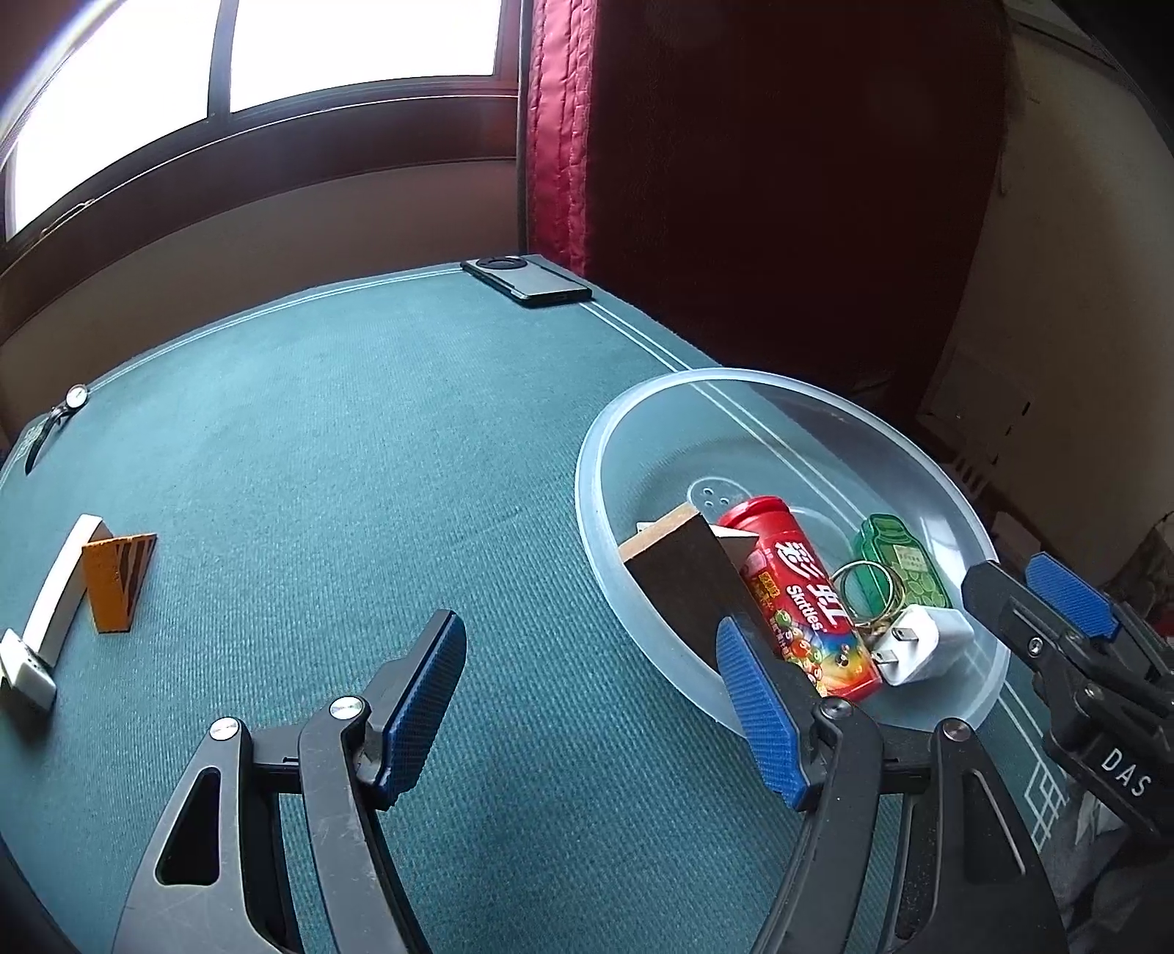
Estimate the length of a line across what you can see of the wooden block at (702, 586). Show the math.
True size ≈ 2.7 cm
Endpoints: (660, 615), (735, 565)
Size in pixels = √((735 - 660)² + (615 - 565)²) = 90 px
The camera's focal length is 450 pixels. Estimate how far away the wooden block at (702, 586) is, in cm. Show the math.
Depth = focal length × true size / size in pixels = 450 × 2.7 / 90 = 13.5 cm
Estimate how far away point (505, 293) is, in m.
0.39
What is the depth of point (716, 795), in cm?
12.0
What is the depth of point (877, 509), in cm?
22.9
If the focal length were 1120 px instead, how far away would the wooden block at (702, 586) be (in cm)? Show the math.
Depth = focal length × true size / size in pixels = 1120 × 2.7 / 90 = 33.6 cm
